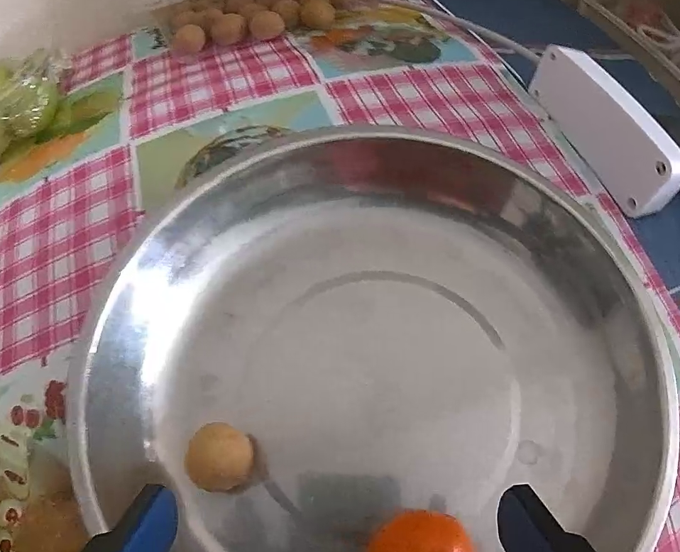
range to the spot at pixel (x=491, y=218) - 0.193 m
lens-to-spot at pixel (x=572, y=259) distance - 0.174 m
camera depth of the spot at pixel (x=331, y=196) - 0.200 m
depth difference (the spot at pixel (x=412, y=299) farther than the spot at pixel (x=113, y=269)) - 0.027 m
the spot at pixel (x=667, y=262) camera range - 0.200 m
